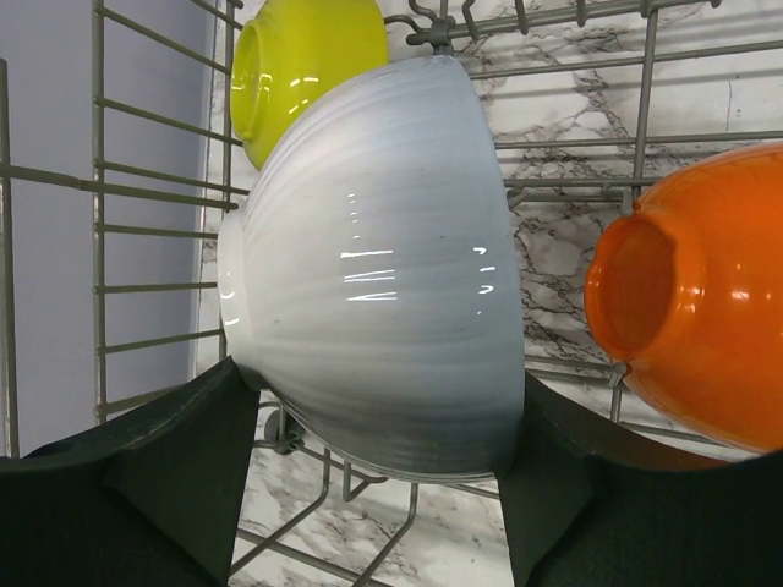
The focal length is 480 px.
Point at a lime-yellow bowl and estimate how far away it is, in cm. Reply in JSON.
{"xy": [300, 48], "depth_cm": 21.6}
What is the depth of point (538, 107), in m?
0.289
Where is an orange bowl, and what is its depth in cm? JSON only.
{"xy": [683, 287], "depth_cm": 15.0}
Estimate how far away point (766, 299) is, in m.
0.141
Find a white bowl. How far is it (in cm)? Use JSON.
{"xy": [368, 278], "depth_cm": 10.3}
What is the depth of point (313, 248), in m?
0.107
